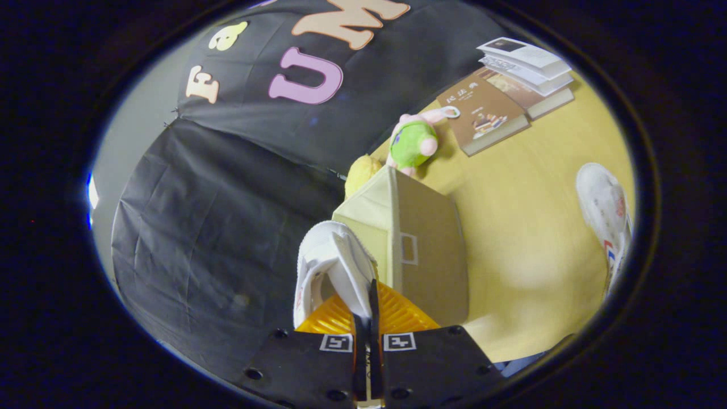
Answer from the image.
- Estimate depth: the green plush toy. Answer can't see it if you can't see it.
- 37 cm
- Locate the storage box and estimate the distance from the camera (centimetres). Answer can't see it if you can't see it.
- column 420, row 250, 22 cm
